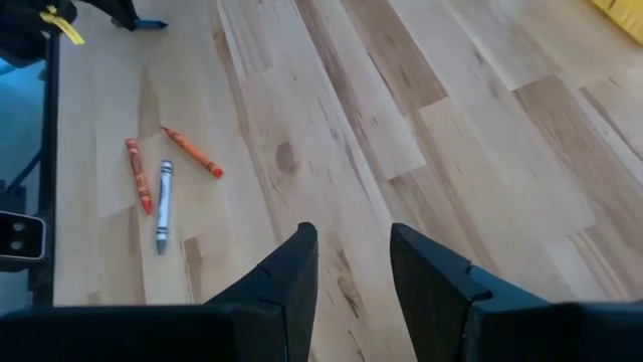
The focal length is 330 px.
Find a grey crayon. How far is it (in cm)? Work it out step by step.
Pixel: (166, 165)
Endpoints: (161, 254), (167, 160)
Span in pixels = √((167 − 161)² + (254 − 160)²) = 94 px
True span ≈ 9.0 cm
Distance from the camera = focal length × true span / span in pixels = 330 × 9.0 / 94 = 31.6 cm
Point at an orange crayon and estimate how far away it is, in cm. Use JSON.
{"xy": [177, 137], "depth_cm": 32.8}
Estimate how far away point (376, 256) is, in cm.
24.8
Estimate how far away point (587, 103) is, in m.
0.252
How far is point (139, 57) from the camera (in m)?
0.396
